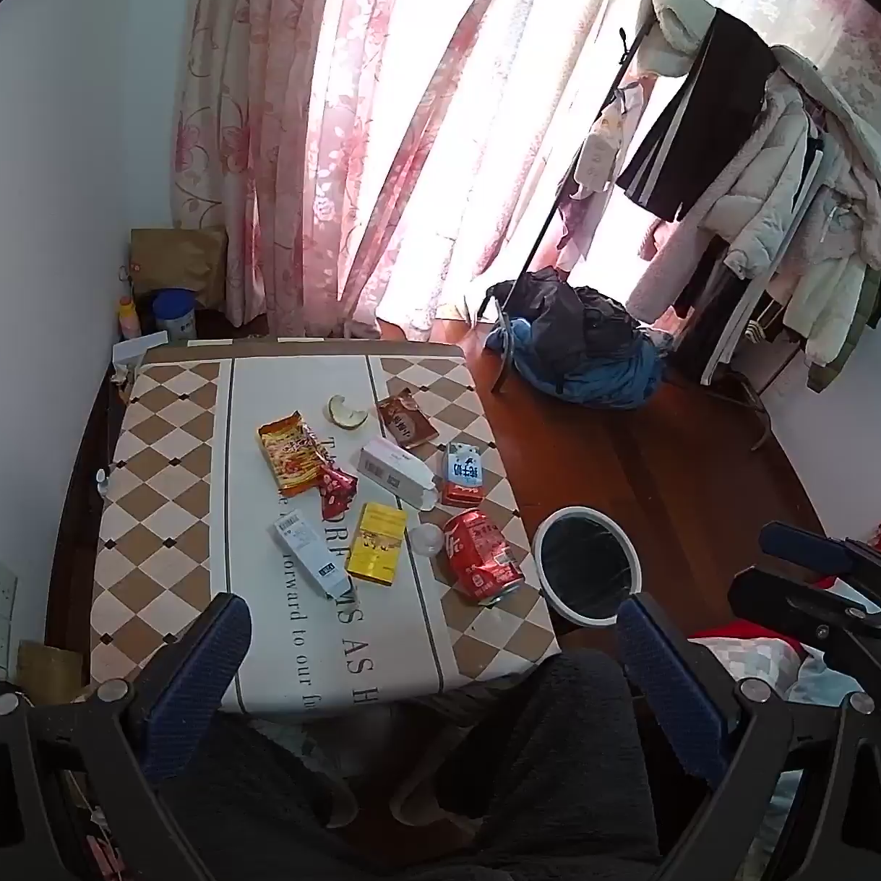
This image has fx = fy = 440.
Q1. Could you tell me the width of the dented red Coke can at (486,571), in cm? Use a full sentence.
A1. To fit around the dented red Coke can at (486,571), the fingers should spread 7.1 cm.

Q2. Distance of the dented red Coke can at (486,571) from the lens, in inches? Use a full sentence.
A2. The dented red Coke can at (486,571) appears at a camera distance of 18.9 in.

